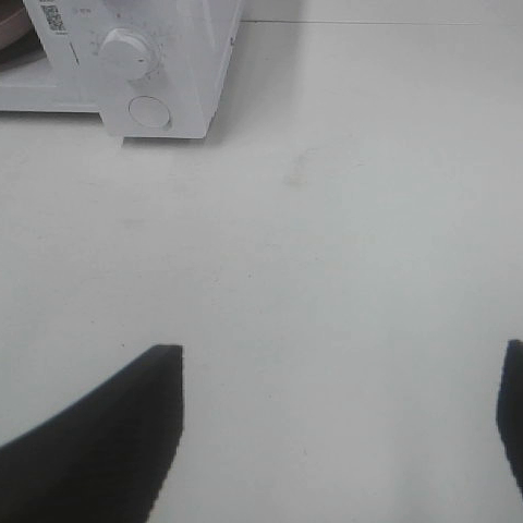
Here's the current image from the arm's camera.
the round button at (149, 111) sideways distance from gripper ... Left 163 mm.
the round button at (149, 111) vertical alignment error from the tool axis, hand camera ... Up 6 mm.
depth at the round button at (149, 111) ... 489 mm.
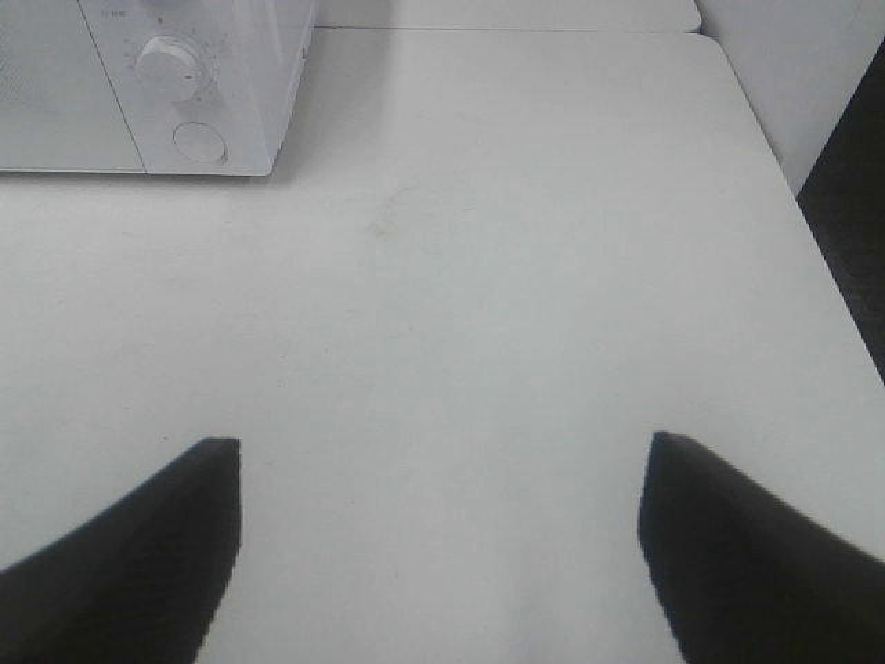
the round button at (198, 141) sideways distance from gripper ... Left 163 mm.
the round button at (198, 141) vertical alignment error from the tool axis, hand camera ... Up 6 mm.
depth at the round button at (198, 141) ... 489 mm.
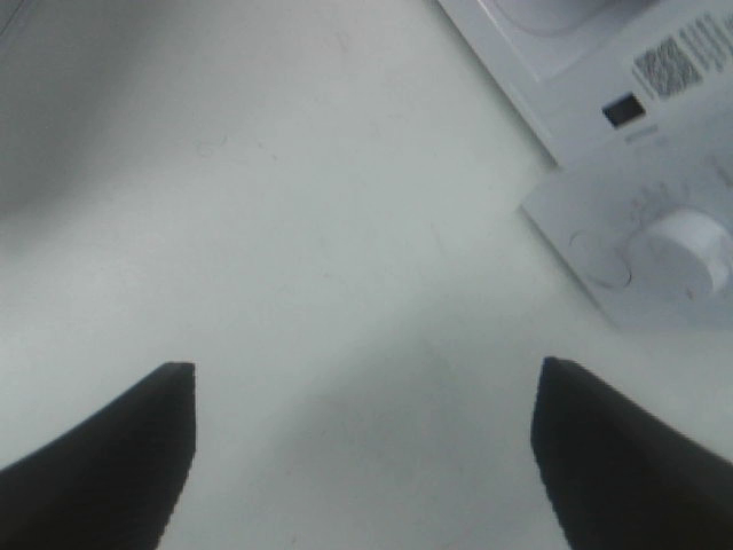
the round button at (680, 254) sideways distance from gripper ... Right 129 mm.
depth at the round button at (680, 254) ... 233 mm.
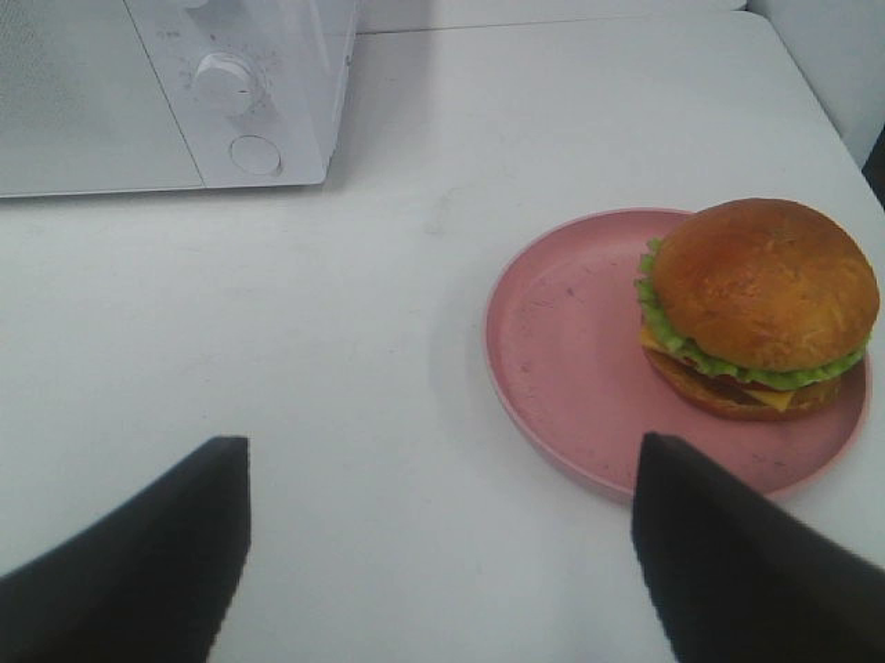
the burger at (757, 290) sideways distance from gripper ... Right 154 mm.
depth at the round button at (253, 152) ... 497 mm.
